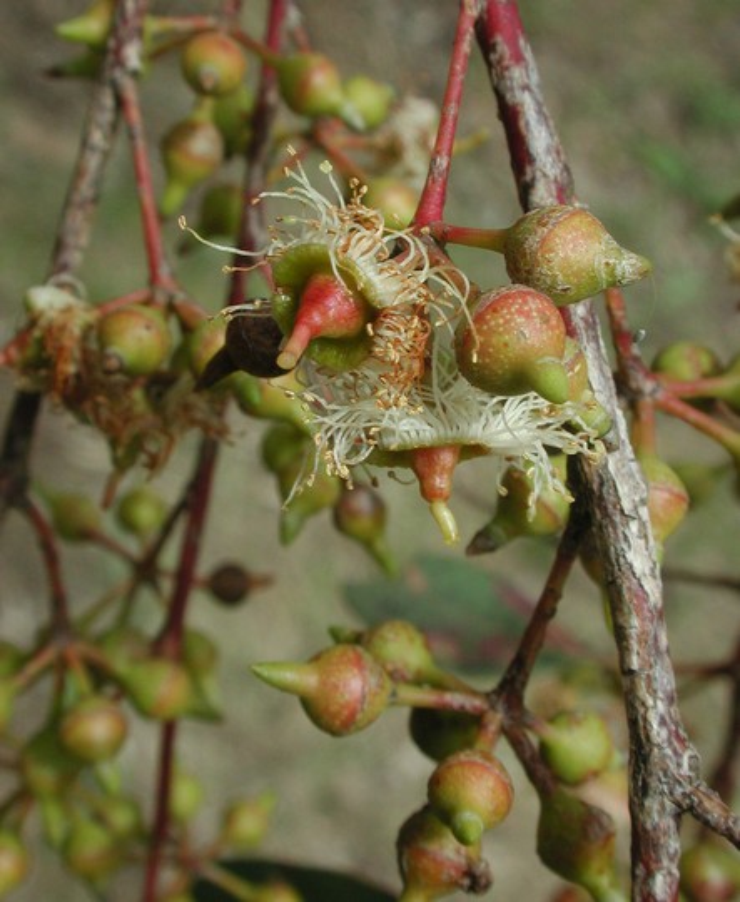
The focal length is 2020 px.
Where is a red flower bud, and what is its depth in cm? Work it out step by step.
Pixel: (334, 687)
Opposite edges: (253, 668), (388, 699)
Span in the image = sqrt((388 - 253)**2 + (699 - 668)**2) = 139 px
Physical span ~ 1.4 cm
Depth = focal length * physical span / span in the image = 2020 * 1.4 / 139 = 20.3 cm
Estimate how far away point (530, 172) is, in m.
0.20
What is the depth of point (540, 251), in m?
0.18
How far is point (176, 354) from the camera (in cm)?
23.7
